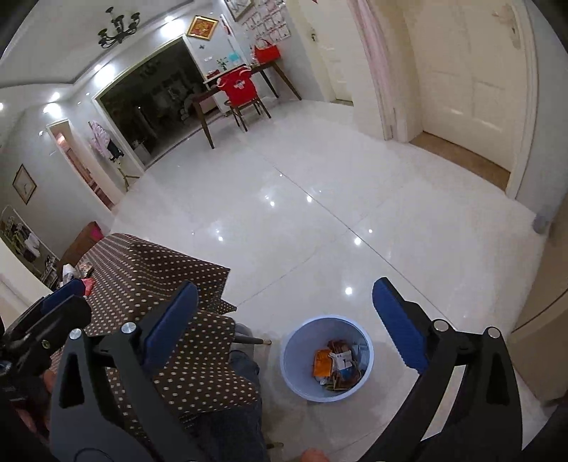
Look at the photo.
Q1. So how far away from us is the point at (176, 310) in this picture? [cm] Digits only.
A1. 8.5

Q2. So how far away from us is the light blue trash bin near (327, 359) in this picture? [cm] Digits only.
A2. 63.2

Q3. So how far away from us is the point at (411, 141) in this picture? [cm] Digits only.
A3. 136.0

Q4. So how far away from us is the point at (364, 288) in this picture? [cm] Digits only.
A4. 83.4

Q5. So how far away from us is the point at (256, 293) in this picture? [cm] Digits only.
A5. 101.5

Q6. So how far away from us is the point at (378, 67) in this picture? [cm] Digits only.
A6. 103.7

Q7. Need depth of the point at (352, 136) from the camera. [cm] Digits only.
A7. 167.7

Q8. If I'm looking through this camera, how far away is the point at (367, 227)? [cm] Digits only.
A8. 102.6

